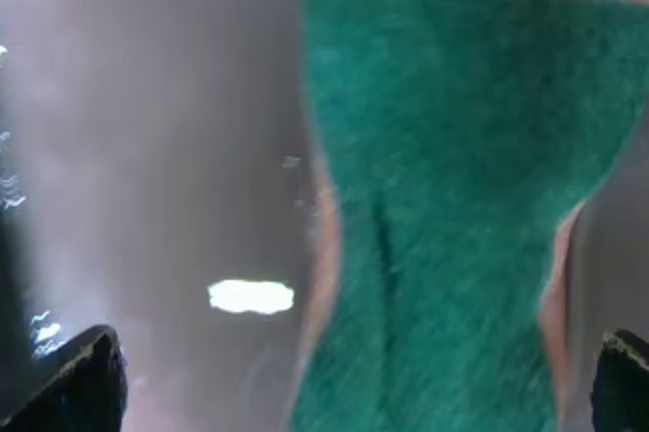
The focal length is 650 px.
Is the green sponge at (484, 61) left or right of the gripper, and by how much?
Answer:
1.9cm to the right.
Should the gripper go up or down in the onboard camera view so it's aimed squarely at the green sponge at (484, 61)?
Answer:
Up.
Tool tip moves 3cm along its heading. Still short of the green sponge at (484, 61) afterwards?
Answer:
No.
